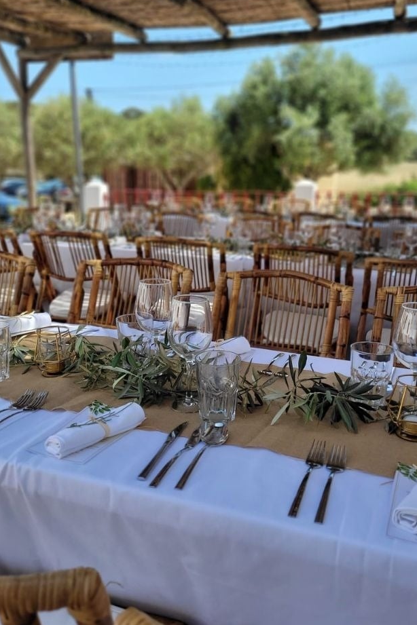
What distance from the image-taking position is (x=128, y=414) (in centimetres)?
129

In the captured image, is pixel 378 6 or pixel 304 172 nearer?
pixel 378 6

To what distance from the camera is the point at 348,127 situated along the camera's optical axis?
17.7m

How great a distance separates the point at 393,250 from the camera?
13.7ft

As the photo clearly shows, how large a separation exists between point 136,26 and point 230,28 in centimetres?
99

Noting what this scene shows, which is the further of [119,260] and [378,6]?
[378,6]

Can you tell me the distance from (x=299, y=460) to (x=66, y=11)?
5.77m

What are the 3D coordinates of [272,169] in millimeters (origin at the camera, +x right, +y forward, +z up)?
(1840, 17904, 4161)

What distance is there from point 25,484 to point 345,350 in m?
1.33

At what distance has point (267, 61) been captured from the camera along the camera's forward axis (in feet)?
58.7

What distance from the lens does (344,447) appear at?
122 cm

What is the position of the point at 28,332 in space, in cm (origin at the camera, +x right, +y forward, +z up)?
(-57, 193, -6)

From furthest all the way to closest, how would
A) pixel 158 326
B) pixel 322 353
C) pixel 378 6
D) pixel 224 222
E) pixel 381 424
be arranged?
pixel 224 222, pixel 378 6, pixel 322 353, pixel 158 326, pixel 381 424

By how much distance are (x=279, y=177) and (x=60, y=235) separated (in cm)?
1509

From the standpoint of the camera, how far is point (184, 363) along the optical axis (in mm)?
1540

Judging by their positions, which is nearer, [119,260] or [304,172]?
[119,260]

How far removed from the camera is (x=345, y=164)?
18.0m

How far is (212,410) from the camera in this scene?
4.14ft

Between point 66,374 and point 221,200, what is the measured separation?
10246 millimetres

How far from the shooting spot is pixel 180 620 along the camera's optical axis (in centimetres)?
110

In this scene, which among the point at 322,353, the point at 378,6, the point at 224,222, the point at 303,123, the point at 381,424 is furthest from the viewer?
the point at 303,123

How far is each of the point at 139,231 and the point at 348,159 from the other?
46.2ft

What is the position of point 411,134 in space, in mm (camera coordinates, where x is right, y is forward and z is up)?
(6087, 18585, 5329)
